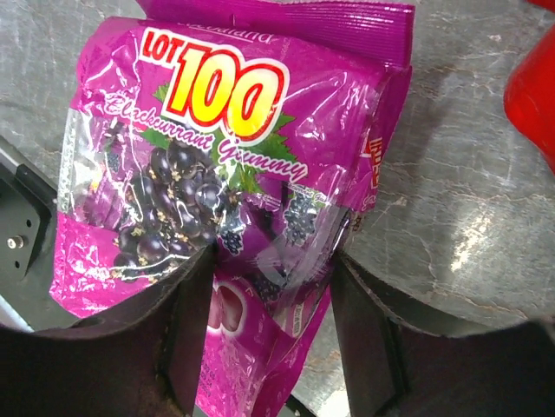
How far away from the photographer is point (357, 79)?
0.101m

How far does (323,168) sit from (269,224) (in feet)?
0.092

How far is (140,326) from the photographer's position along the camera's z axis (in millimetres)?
71

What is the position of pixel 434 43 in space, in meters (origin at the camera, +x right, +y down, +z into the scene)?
(0.066, -0.069, 0.140)

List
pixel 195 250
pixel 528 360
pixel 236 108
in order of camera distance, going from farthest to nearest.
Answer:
1. pixel 195 250
2. pixel 236 108
3. pixel 528 360

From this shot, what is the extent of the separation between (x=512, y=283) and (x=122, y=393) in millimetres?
149

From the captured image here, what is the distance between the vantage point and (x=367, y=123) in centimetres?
10.4

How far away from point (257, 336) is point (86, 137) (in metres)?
0.113

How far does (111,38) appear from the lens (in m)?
0.137

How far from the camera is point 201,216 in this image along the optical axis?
0.133 m

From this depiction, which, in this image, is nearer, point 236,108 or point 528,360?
point 528,360

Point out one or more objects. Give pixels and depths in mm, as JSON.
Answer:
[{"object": "floor purple bag", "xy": [200, 148], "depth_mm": 127}]

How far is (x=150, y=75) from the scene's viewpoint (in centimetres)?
13.2

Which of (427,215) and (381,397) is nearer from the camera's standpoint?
(381,397)

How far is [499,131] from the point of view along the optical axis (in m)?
0.135

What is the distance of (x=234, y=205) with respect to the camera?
0.125 m

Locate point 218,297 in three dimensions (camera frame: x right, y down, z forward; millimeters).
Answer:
(-23, 35, 136)

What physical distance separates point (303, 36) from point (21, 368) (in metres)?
0.116
